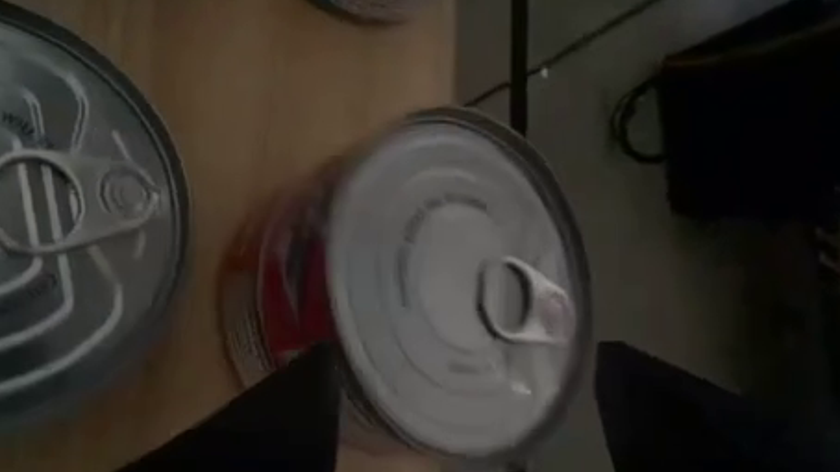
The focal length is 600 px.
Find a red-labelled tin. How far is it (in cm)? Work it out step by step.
Position in the image: (435, 287)
Opposite edges: (331, 164), (505, 463)
Size in the image = √((505 - 331)² + (463 - 164)²) = 346 px
Physical size ≈ 7.6 cm
Distance = focal length · physical size / size in the image = 600 · 7.6 / 346 = 13.2 cm
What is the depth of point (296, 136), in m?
0.189
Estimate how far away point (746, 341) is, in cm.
246.9
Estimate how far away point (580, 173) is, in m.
1.967
